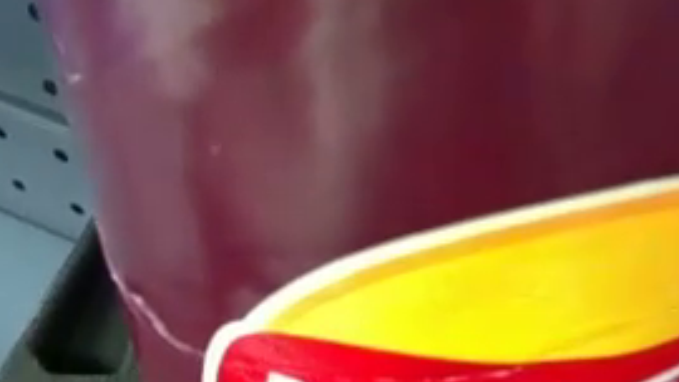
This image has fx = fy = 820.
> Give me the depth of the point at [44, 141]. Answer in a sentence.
I'd estimate 29.9 cm.
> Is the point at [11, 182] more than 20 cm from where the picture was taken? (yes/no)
yes
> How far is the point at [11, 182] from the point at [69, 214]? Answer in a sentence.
The distance is about 3.0 cm.
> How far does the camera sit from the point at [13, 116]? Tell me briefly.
Around 30.1 cm.
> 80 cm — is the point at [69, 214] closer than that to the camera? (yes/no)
yes
